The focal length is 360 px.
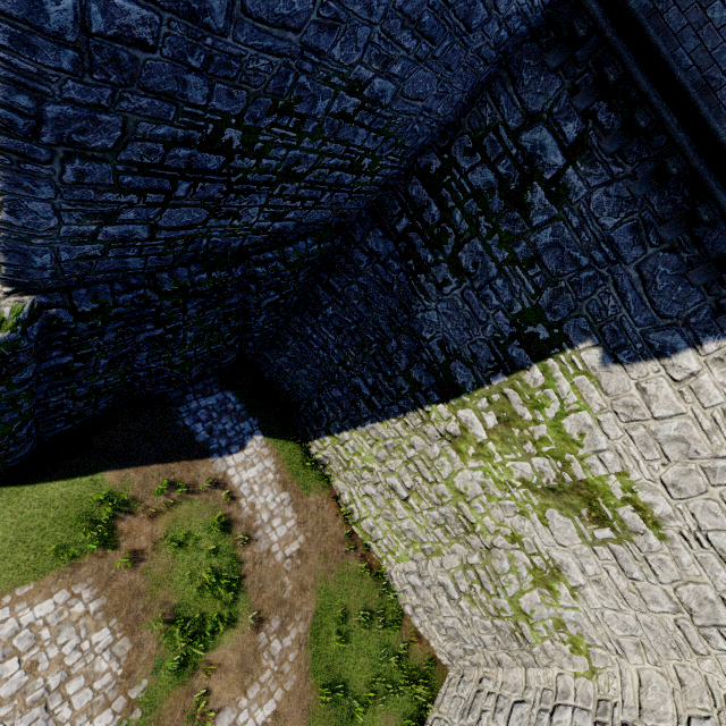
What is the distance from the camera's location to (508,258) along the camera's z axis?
877 centimetres

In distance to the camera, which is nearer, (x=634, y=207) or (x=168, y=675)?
(x=634, y=207)

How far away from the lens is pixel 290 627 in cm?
1092

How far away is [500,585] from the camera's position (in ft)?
37.8

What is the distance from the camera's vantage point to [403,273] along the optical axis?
416 inches

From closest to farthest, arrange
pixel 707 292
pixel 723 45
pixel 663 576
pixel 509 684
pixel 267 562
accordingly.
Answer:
pixel 723 45, pixel 707 292, pixel 663 576, pixel 267 562, pixel 509 684

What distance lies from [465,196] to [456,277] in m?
1.95

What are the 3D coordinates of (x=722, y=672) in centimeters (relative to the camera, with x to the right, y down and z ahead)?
(868, 747, 877)

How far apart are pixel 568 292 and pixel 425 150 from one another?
4918mm

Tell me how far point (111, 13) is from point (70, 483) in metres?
10.1

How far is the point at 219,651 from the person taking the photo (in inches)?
384

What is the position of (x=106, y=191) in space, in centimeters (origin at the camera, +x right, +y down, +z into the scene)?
(-362, -242, 512)

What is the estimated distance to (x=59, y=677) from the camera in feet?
25.9

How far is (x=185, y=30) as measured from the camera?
3.86 meters

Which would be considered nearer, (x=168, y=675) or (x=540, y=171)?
(x=540, y=171)

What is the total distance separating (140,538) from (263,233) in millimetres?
8659

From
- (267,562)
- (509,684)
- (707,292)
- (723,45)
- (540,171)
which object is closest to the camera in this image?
(723,45)

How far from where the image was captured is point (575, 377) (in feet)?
28.6

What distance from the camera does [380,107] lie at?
263 inches

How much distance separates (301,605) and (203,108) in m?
12.8

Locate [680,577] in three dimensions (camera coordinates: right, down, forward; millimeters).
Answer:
(7636, 5177, 8742)

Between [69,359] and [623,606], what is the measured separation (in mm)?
14854
